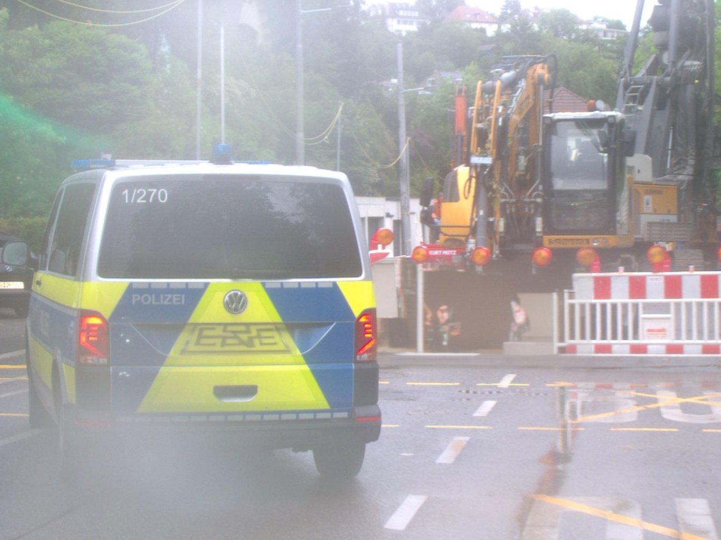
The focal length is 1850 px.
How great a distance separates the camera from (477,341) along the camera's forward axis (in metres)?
21.3

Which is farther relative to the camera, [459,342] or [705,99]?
[705,99]

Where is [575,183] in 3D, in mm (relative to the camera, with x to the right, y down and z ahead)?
(2947, -1182, 25354)

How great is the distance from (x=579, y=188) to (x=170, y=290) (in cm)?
1584

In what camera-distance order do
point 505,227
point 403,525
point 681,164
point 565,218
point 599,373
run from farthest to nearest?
1. point 681,164
2. point 565,218
3. point 505,227
4. point 599,373
5. point 403,525

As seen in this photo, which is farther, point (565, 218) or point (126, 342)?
point (565, 218)

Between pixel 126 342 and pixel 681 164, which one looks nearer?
pixel 126 342

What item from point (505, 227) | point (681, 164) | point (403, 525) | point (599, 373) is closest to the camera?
point (403, 525)

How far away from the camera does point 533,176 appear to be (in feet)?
86.4

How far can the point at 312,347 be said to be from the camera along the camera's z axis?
1020 centimetres

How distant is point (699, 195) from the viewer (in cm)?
4858

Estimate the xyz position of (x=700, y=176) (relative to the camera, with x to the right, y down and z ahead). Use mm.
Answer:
(8909, -2427, 48648)

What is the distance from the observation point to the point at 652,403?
16367 mm

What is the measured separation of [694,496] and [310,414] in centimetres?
234

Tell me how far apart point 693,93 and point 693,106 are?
1.16 feet

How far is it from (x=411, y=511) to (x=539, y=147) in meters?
16.4

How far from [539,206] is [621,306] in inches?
245

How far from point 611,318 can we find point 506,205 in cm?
320

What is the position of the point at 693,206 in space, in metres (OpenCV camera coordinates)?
(8.59, -1.63, 47.99)

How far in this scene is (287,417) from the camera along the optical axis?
33.3 ft

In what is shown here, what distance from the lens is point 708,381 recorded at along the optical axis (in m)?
20.0

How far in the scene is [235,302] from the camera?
10.1m

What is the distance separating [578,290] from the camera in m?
24.4
